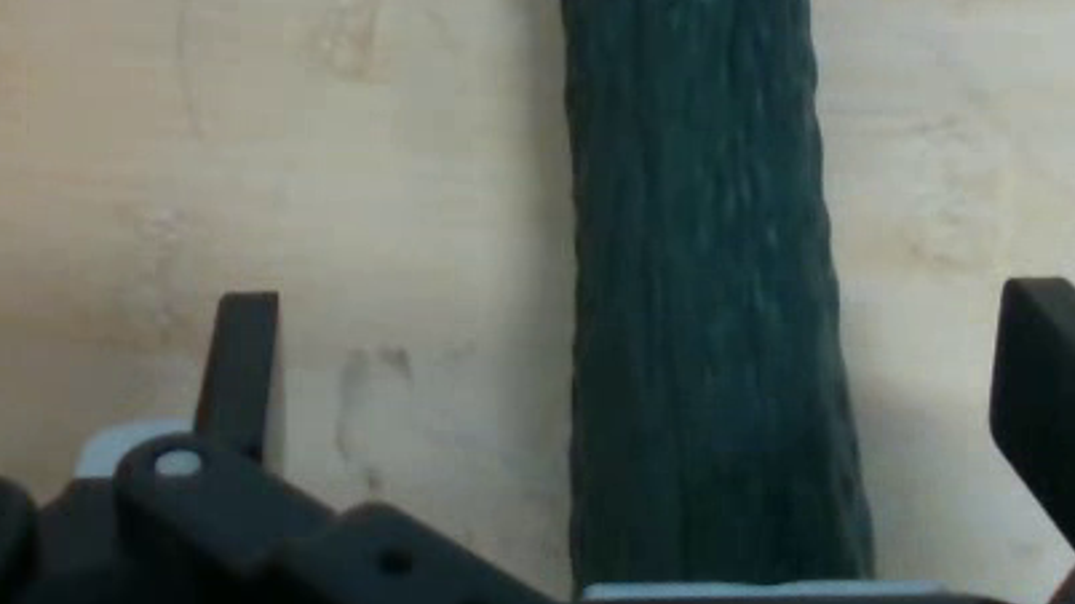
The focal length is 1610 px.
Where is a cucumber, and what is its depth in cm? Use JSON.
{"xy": [718, 471], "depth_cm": 20.3}
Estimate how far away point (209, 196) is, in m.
0.260
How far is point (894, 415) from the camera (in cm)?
23.4
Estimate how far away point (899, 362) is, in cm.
23.6
